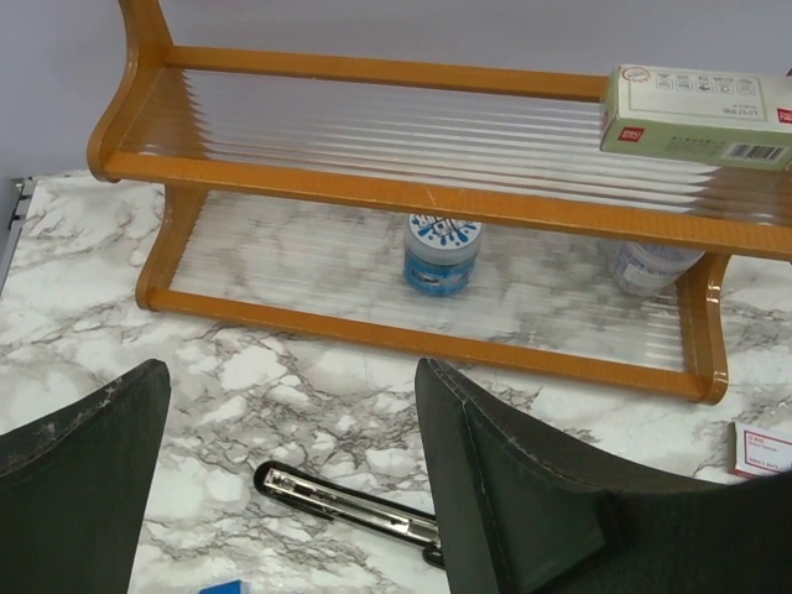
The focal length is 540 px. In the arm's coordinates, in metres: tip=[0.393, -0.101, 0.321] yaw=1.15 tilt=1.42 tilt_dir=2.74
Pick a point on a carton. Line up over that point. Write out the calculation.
Carton: at (718, 118)
Where the gripper would land: (337, 536)
Error right in the image ≈ 0.249 m
Error up in the image ≈ 0.208 m
Image right, in the arm's axes = (cos(yaw), sin(yaw)) = (cos(1.15), sin(1.15)) = (0.408, 0.913)
Image up, in the arm's axes = (-sin(yaw), cos(yaw)) = (-0.913, 0.408)
Move = error right · image right + error up · image up = 0.249 · (0.408, 0.913) + 0.208 · (-0.913, 0.408) = (-0.088, 0.312) m
Target = tip + move = (0.393, -0.101) + (-0.088, 0.312) = (0.305, 0.211) m
Distance to move = √((-0.088)² + 0.312²) = 0.324 m
Lined up before moving (within 0.02 m)? 0.324 ≥ 0.02, so no
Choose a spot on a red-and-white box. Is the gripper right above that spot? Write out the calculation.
Red-and-white box: at (769, 452)
Where the gripper would land: (337, 536)
Error right in the image ≈ 0.327 m
Error up in the image ≈ 0.051 m
Image right, in the arm's axes = (cos(yaw), sin(yaw)) = (cos(1.15), sin(1.15)) = (0.408, 0.913)
Image up, in the arm's axes = (-sin(yaw), cos(yaw)) = (-0.913, 0.408)
Move = error right · image right + error up · image up = 0.327 · (0.408, 0.913) + 0.051 · (-0.913, 0.408) = (0.087, 0.319) m
Target = tip + move = (0.393, -0.101) + (0.087, 0.319) = (0.480, 0.218) m
Distance to move = √(0.087² + 0.319²) = 0.331 m
Lined up (within 0.02 m)? 0.331 ≥ 0.02, so no
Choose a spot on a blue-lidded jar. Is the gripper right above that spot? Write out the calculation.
Blue-lidded jar: at (441, 240)
Where the gripper would land: (337, 536)
Error right in the image ≈ 0.091 m
Error up in the image ≈ 0.207 m
Image right, in the arm's axes = (cos(yaw), sin(yaw)) = (cos(1.15), sin(1.15)) = (0.408, 0.913)
Image up, in the arm's axes = (-sin(yaw), cos(yaw)) = (-0.913, 0.408)
Move = error right · image right + error up · image up = 0.091 · (0.408, 0.913) + 0.207 · (-0.913, 0.408) = (-0.152, 0.168) m
Target = tip + move = (0.393, -0.101) + (-0.152, 0.168) = (0.241, 0.067) m
Distance to move = √((-0.152)² + 0.168²) = 0.227 m
Lined up (within 0.02 m)? 0.227 ≥ 0.02, so no
